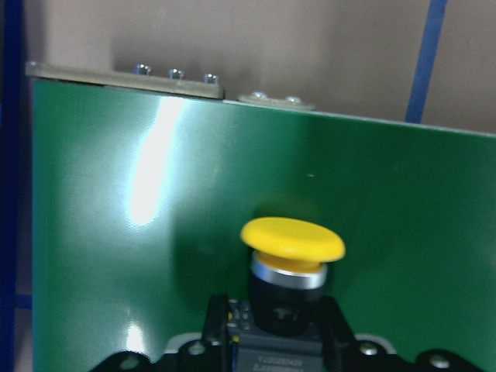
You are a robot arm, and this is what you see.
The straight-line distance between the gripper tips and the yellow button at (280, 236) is 5 cm.
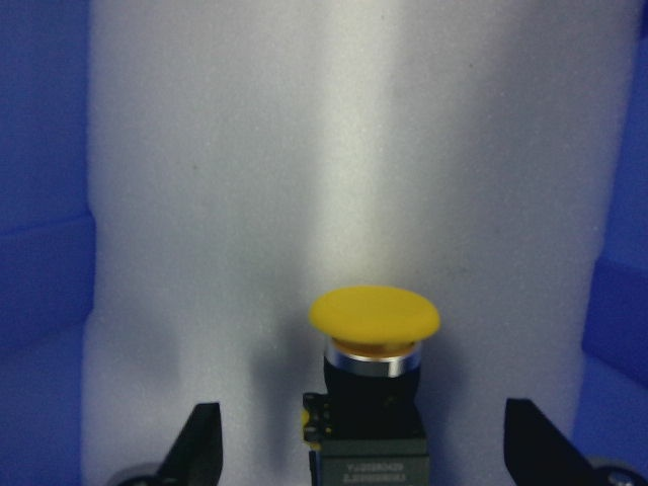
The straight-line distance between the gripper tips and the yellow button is 4 cm.
